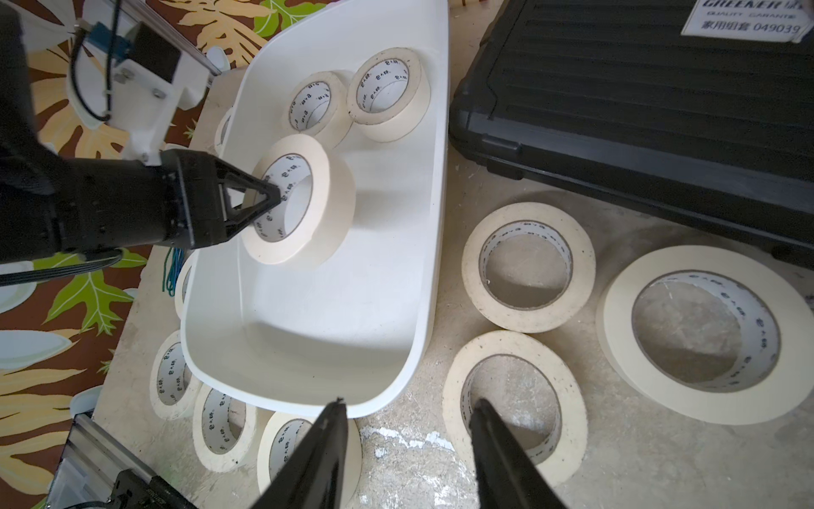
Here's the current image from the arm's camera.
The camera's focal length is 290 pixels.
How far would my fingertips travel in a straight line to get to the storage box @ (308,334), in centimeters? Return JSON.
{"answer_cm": 31.5}
